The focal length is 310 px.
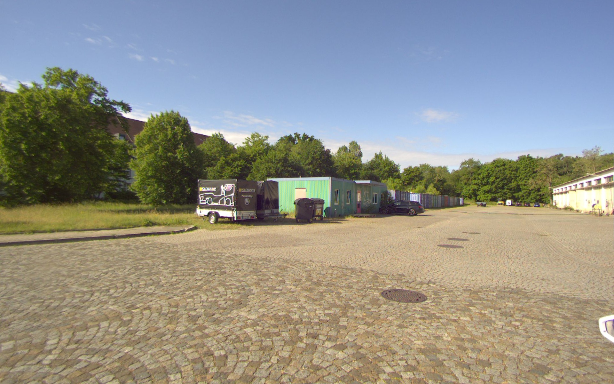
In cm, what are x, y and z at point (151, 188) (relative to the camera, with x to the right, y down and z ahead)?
(-1910, -69, 3805)

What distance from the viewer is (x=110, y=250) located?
8.83m

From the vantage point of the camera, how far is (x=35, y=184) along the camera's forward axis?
24.1 meters

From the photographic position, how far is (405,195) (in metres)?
44.7

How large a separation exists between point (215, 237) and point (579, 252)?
11.8 meters

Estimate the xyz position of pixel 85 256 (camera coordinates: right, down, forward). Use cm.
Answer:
(-553, 148, 778)

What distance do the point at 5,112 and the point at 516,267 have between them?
104 feet

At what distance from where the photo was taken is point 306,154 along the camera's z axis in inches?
2501

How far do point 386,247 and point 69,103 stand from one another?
29.1 m

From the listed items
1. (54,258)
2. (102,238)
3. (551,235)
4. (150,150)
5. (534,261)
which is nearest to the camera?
(54,258)

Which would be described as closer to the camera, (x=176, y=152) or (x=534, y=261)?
(x=534, y=261)

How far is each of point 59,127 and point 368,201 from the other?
27291 mm

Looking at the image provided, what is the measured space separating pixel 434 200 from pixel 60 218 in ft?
211

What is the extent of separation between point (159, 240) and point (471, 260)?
9433mm

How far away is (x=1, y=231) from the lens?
1137 cm

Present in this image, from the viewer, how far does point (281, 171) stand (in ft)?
168

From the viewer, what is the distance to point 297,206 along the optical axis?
18684 mm

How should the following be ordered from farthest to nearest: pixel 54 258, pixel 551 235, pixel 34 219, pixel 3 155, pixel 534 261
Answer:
pixel 3 155, pixel 551 235, pixel 34 219, pixel 534 261, pixel 54 258

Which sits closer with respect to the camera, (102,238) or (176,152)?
(102,238)

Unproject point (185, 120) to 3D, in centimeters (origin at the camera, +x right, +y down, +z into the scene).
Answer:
(-1686, -964, 4295)

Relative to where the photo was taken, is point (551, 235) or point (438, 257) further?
point (551, 235)

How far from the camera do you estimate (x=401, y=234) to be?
13.8 metres

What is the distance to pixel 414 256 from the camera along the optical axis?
8.28m
